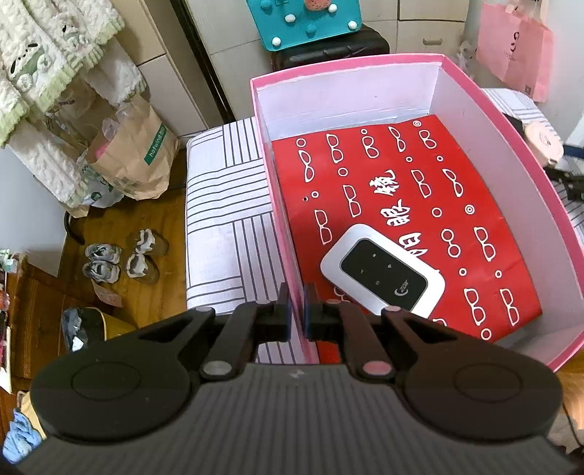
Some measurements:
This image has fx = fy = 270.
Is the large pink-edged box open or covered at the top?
It is open at the top.
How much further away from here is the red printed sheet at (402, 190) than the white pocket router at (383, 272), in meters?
0.038 metres
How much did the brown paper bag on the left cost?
Can't tell from the photo
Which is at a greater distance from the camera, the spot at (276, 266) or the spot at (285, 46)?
the spot at (285, 46)
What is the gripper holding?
Nothing that can be seen
